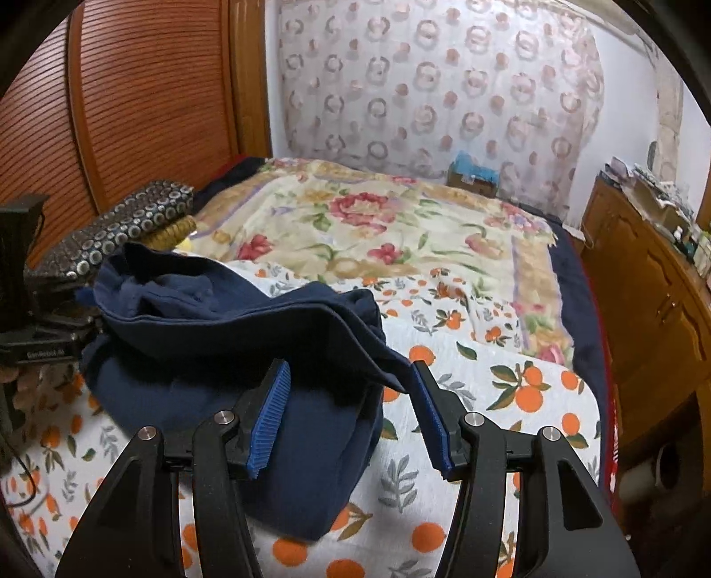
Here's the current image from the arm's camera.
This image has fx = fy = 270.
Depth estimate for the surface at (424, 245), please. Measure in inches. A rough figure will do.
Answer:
31
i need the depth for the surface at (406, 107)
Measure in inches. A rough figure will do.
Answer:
58
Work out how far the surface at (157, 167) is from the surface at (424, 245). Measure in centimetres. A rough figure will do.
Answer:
98
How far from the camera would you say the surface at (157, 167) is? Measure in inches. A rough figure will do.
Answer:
29
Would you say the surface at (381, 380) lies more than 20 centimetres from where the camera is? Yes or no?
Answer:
no
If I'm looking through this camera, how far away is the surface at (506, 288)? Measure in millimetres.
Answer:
660
